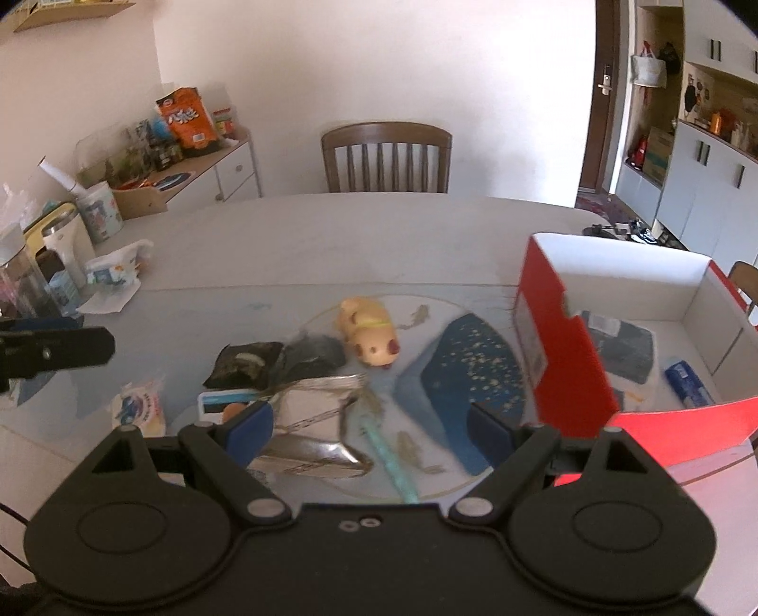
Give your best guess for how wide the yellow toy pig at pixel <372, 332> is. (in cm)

5.0 centimetres

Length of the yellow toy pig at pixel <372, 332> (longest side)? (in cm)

7.4 centimetres

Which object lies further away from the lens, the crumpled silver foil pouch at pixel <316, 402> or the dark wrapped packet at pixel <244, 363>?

the dark wrapped packet

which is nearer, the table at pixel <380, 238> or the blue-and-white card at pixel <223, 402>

the blue-and-white card

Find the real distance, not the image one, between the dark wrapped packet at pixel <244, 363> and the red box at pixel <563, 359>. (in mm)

273 millimetres

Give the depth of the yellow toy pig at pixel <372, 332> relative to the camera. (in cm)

32.1 centimetres

